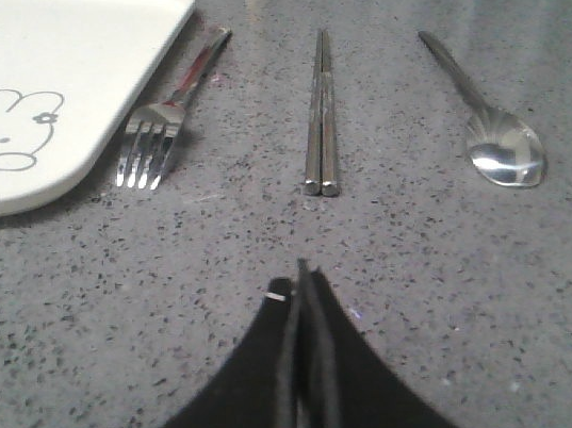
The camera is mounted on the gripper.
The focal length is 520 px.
1. Estimate the camera's range to the spoon. Report lengths in cm.
Looks like 25.6 cm.
2. how far left-right is the spoon relative to the hand
Report lengths in cm.
That's 10.0 cm right.
